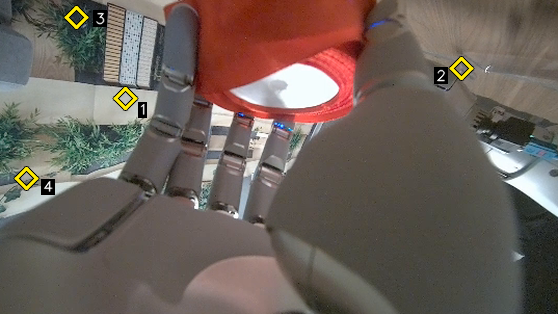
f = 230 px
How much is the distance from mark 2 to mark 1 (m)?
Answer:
0.704 m.
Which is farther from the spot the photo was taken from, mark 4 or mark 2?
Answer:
Mark 2.
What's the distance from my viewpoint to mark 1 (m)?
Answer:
0.438 m.
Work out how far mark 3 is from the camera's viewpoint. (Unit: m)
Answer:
0.329 m.
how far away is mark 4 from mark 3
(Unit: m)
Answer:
0.278 m.
